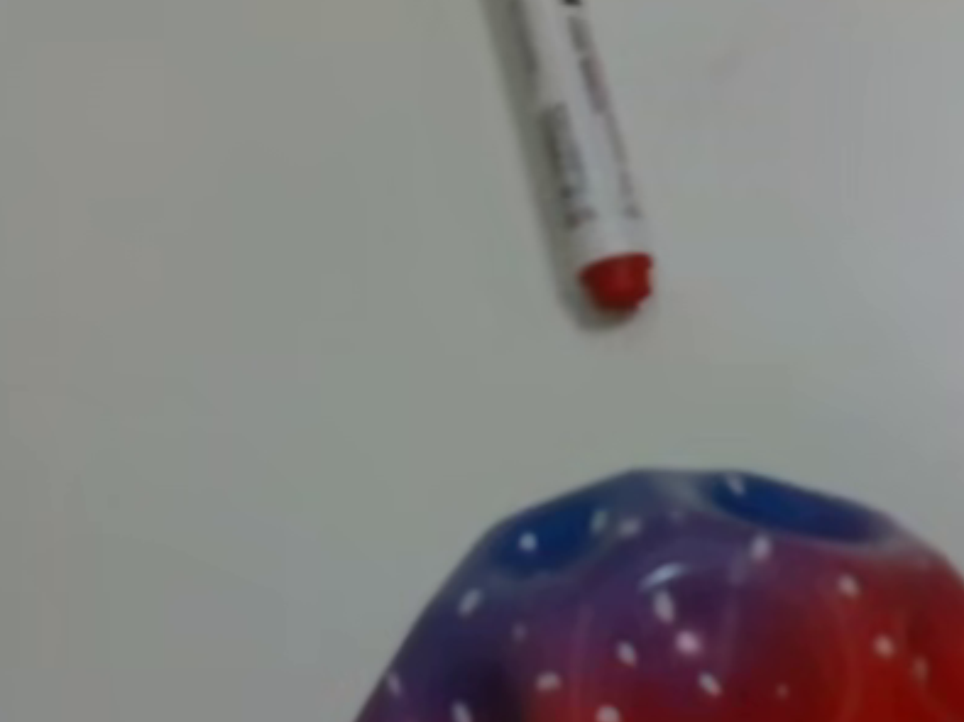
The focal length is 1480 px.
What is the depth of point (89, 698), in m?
0.282
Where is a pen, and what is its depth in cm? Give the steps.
Location: (563, 91)
Edges: (530, 104), (606, 84)
Size in pixels = sqrt((606 - 530)^2 + (104 - 84)^2) = 79 px
True size: about 1.6 cm
Depth = focal length * true size / size in pixels = 1480 * 1.6 / 79 = 30.0 cm
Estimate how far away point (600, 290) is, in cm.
29.2
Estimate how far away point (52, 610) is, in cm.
28.5
